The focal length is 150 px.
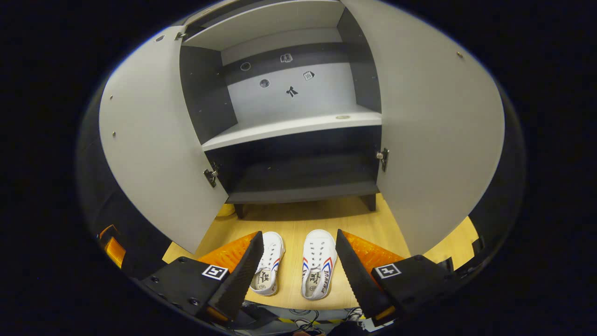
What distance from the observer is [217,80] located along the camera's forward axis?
38.6cm

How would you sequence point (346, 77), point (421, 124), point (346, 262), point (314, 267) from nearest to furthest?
point (346, 262) < point (421, 124) < point (314, 267) < point (346, 77)

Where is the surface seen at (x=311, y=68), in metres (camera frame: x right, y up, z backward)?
(0.044, 0.415, -0.407)

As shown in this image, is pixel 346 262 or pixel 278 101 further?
pixel 278 101

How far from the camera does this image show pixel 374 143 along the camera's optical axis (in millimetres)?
345

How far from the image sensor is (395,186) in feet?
0.84

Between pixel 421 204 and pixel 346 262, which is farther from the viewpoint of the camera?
pixel 421 204

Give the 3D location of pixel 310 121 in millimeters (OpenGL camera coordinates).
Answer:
(24, 127, -315)

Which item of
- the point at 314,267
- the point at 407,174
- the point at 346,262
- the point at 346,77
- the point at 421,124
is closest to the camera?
the point at 346,262

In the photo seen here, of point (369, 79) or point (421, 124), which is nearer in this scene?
point (421, 124)

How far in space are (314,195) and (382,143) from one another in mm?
225

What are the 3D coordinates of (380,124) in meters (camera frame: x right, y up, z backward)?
(0.176, 0.115, -0.272)

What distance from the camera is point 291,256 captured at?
0.34m

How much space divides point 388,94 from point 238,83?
1.714 feet

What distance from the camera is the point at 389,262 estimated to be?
0.07 meters

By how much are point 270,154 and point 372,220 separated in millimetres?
483

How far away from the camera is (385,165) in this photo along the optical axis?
29.4cm

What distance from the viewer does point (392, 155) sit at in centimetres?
25.3

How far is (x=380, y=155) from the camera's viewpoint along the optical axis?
29.5 cm

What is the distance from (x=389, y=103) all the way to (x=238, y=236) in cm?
56.7

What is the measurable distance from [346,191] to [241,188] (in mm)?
327

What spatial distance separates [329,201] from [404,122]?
38.8 centimetres

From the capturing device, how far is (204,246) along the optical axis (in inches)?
14.33
